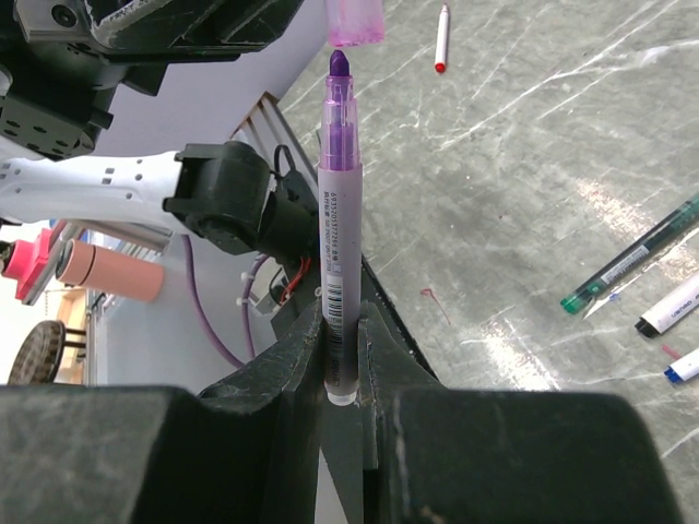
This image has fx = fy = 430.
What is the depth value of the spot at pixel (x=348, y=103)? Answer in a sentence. The camera is 3.8 inches from the spot at pixel (x=348, y=103).
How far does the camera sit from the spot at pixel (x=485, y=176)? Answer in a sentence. The spot at pixel (x=485, y=176) sits about 13.9 inches away.
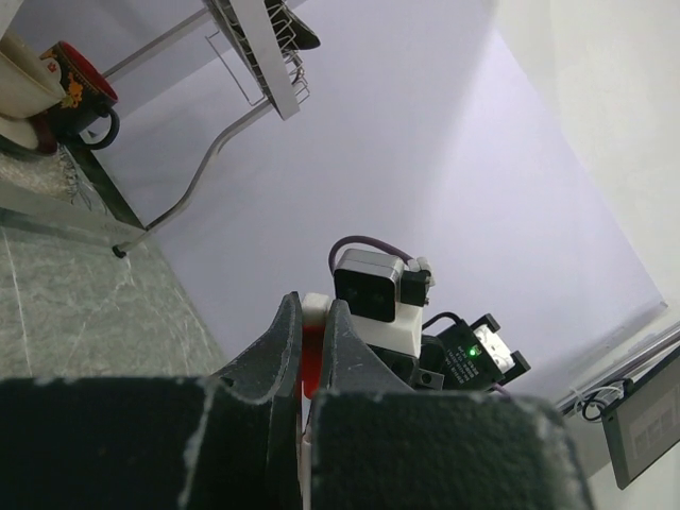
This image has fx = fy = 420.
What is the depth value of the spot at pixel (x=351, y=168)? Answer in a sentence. The camera is 35.0 inches from the spot at pixel (x=351, y=168).
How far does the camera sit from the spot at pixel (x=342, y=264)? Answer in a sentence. The spot at pixel (x=342, y=264) sits about 10.5 inches away.
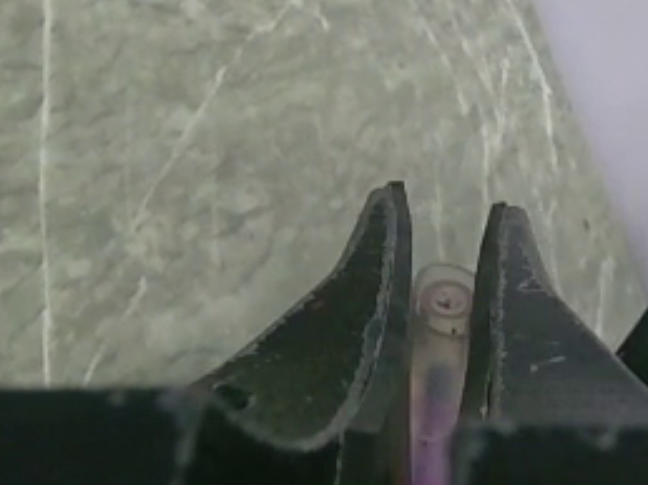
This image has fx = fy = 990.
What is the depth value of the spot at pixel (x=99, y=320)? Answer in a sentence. The camera is 13.8 inches from the spot at pixel (x=99, y=320).
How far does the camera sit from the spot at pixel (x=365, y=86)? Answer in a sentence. The spot at pixel (x=365, y=86) sits about 19.8 inches away.
